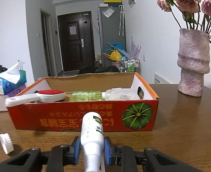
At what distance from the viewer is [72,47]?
15.074 ft

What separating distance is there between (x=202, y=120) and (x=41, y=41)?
3.59 m

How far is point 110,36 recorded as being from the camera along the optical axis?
2.90m

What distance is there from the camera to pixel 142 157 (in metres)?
0.08

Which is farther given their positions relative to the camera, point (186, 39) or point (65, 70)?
point (65, 70)

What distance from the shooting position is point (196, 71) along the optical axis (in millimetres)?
396

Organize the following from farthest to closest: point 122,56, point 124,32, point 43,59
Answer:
point 43,59 > point 124,32 > point 122,56

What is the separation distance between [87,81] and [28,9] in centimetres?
291.1

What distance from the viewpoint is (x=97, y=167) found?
9.9 centimetres

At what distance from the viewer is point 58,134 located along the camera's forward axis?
0.26 m

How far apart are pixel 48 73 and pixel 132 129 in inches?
144.54

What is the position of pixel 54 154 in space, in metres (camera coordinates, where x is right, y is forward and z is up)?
(-0.032, 0.072, -0.043)

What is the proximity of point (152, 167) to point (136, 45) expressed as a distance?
89.13 inches

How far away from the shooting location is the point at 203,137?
0.22 m

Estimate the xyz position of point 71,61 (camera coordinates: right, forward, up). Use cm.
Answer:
(-122.5, 472.7, 93.2)

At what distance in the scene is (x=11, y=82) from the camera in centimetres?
36.3

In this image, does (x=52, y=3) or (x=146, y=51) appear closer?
(x=146, y=51)
